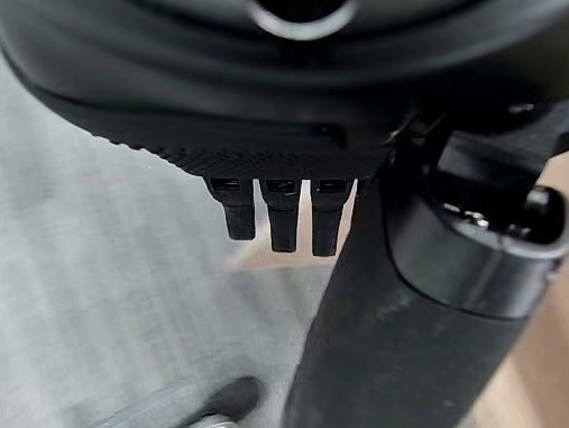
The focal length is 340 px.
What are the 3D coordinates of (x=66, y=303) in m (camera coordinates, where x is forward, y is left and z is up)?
(0.561, 0.341, -0.143)

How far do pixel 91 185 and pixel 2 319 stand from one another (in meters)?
0.239

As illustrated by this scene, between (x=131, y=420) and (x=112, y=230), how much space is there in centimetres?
30.5

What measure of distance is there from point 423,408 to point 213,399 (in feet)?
1.935

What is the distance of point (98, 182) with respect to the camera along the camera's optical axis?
619 mm

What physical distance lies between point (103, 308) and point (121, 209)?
0.547 feet

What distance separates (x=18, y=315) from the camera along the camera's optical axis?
54.2 cm

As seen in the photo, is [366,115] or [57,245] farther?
[57,245]

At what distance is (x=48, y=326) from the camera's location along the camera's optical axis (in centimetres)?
54.7

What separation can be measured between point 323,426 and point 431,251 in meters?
0.057

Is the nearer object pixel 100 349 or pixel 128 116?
pixel 128 116

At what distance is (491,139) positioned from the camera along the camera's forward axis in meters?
0.053

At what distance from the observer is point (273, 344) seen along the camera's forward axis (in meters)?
0.621

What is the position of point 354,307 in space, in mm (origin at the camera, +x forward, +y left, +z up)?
(75, -16, -21)

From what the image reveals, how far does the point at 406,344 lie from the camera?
67 millimetres

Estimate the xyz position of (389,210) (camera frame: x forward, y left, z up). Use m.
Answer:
(0.065, -0.021, 0.001)

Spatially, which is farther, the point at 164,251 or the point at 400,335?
the point at 164,251

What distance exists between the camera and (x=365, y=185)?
0.277 feet

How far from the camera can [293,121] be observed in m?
0.061

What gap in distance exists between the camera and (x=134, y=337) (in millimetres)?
569

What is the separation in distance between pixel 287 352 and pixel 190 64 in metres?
0.637
